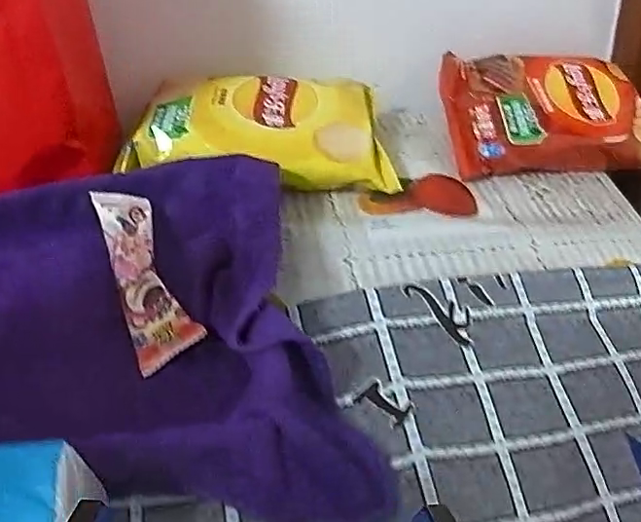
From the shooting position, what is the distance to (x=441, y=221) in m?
0.389

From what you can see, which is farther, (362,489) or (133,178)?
(133,178)

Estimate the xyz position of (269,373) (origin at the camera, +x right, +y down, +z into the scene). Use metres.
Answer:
(-0.021, 0.047, 0.249)

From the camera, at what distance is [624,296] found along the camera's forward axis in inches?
13.02

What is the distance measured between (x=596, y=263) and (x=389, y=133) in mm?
198

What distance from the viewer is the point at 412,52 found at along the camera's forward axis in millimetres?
487

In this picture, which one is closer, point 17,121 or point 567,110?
point 17,121

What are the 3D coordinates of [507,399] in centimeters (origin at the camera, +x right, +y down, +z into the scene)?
(9.2, 6.5, 27.8)

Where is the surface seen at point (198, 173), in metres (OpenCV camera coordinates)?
(-0.075, -0.056, 0.371)

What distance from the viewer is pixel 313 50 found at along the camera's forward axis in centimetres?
47.2

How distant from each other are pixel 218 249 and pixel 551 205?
0.784 feet

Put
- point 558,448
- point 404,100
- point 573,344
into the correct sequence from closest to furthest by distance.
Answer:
point 558,448
point 573,344
point 404,100

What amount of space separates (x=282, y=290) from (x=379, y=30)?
0.843 feet

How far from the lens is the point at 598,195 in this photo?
0.426m

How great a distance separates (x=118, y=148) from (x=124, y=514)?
11.74 inches

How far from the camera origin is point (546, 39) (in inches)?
19.54

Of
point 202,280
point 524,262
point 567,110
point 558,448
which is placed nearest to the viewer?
point 558,448

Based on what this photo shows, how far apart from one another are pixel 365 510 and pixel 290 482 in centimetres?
3.4

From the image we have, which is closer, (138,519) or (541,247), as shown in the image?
(138,519)

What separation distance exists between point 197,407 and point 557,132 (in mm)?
330

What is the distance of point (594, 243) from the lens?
0.378m

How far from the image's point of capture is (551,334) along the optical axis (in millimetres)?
310

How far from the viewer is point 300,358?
263 millimetres
